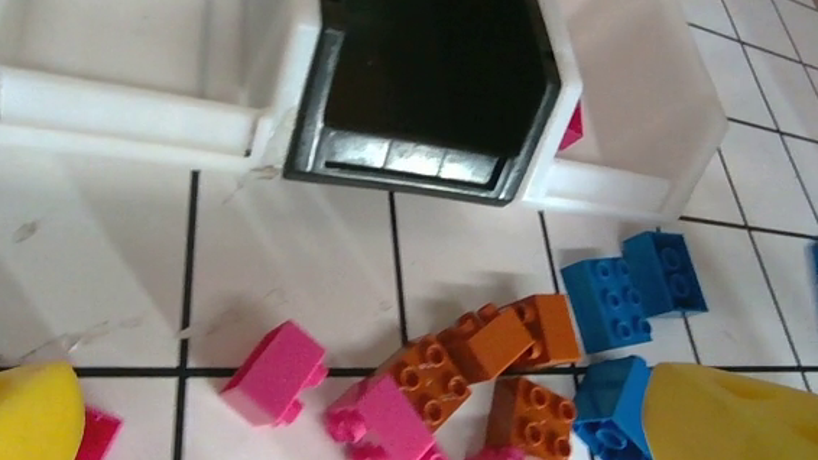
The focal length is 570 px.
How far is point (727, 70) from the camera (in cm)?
50.9
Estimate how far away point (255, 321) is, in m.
0.241
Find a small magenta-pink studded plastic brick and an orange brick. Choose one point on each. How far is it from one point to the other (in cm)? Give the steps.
Small magenta-pink studded plastic brick: at (283, 366), depth ≈ 20.6 cm
Orange brick: at (531, 418), depth ≈ 25.3 cm
Offset across the image ≈ 11.1 cm
Depth offset = 25.3 - 20.6 = 4.7 cm
Total distance = √(offset across the image² + depth offset²) = √(11.1² + 4.7²) = 12.1 cm
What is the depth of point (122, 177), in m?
0.243
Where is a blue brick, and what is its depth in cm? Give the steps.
Location: (604, 298)
Opposite edges: (593, 259), (620, 346)
Apparent size = √((620 - 593)² + (346 - 259)²) = 91 px
True size ≈ 4.6 cm
Depth = focal length × true size / apparent size = 570 × 4.6 / 91 = 28.8 cm
